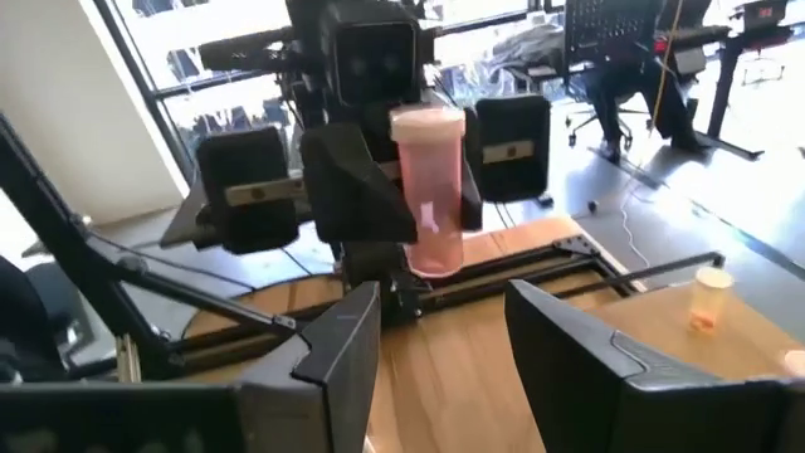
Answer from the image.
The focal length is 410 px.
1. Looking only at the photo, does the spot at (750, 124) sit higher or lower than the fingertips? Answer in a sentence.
In the photo, the spot at (750, 124) appears higher than the fingertips.
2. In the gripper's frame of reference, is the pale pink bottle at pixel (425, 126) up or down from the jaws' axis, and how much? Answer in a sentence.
Move the gripper 3.9 cm up.
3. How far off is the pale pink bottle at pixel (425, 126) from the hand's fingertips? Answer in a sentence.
I'd put it at 6.1 cm.
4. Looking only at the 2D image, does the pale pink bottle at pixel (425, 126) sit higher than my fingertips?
Yes.
